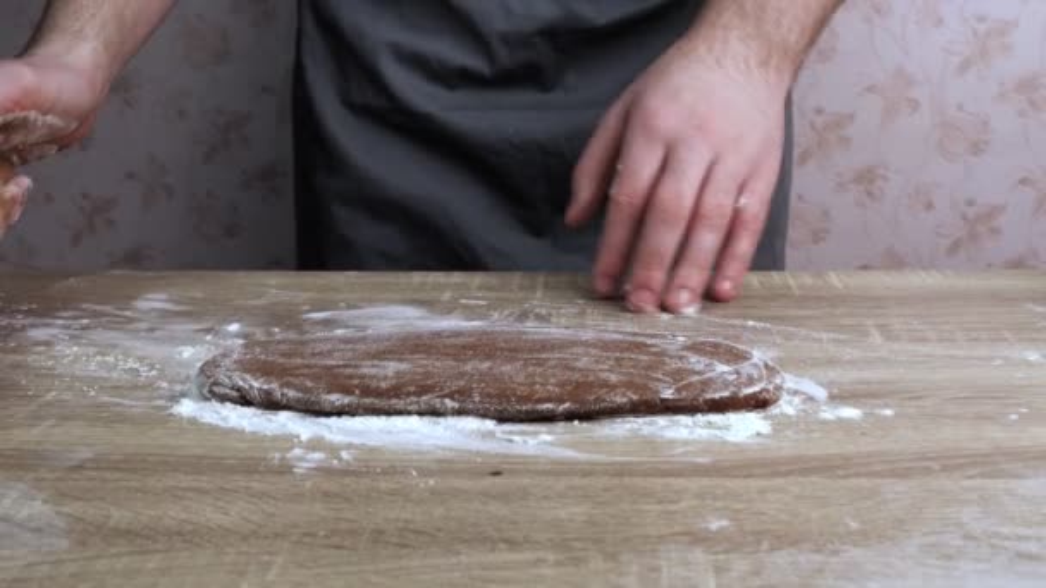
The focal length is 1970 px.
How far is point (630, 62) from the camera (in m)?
1.850
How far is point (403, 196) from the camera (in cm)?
182.5
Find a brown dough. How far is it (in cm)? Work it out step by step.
Pixel: (492, 373)
Endpoints: (198, 373), (781, 379)
Size in the image = √((781 - 198)² + (379 - 373)²) = 583 px
True size ≈ 39.0 cm
Distance = focal length · true size / size in the image = 1970 · 39.0 / 583 = 131.8 cm
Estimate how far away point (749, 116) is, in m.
1.577
